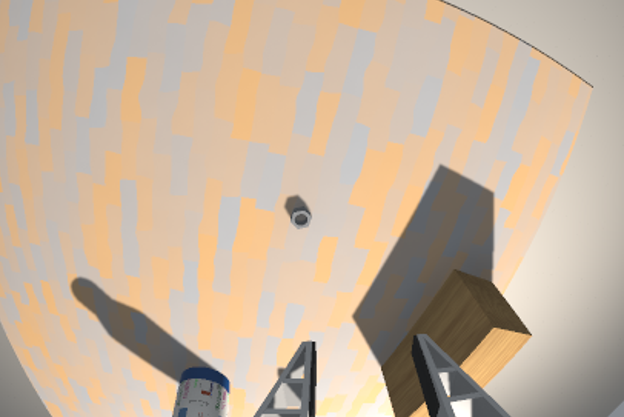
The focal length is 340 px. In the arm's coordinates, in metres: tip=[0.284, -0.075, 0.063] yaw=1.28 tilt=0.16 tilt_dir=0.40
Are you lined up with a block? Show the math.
Block: at (463, 334)
Going straight down, the gripper lands at: (322, 193)
Error right in the picture: about 0.098 m
Error up in the picture: about -0.100 m
Picture right, in the arm's axes = (cos(yaw), sin(yaw)) = (cos(1.28), sin(1.28)) = (0.287, 0.958)
Picture up, in the arm's axes = (-sin(yaw), cos(yaw)) = (-0.958, 0.287)
Move = error right * picture right + error up * picture up = 0.098 * (0.287, 0.958) + (-0.100) * (-0.958, 0.287) = (0.124, 0.065) m
Goal = tip + move = (0.284, -0.075) + (0.124, 0.065) = (0.408, -0.010) m
Length of the move = sqrt(0.124^2 + 0.065^2) = 0.140 m
Lined up (within 0.02 m)? 0.140 >= 0.02, so no
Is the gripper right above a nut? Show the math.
Nut: at (300, 223)
Going straight down, the gripper lands at: (322, 193)
Error right in the picture: about -0.016 m
Error up in the picture: about -0.018 m
Picture right, in the arm's axes = (cos(yaw), sin(yaw)) = (cos(1.28), sin(1.28)) = (0.287, 0.958)
Picture up, in the arm's axes = (-sin(yaw), cos(yaw)) = (-0.958, 0.287)
Move = error right * picture right + error up * picture up = -0.016 * (0.287, 0.958) + (-0.018) * (-0.958, 0.287) = (0.013, -0.020) m
Goal = tip + move = (0.284, -0.075) + (0.013, -0.020) = (0.297, -0.095) m
Length of the move = sqrt(0.013^2 + (-0.020)^2) = 0.024 m
Lined up (within 0.02 m)? 0.024 >= 0.02, so no
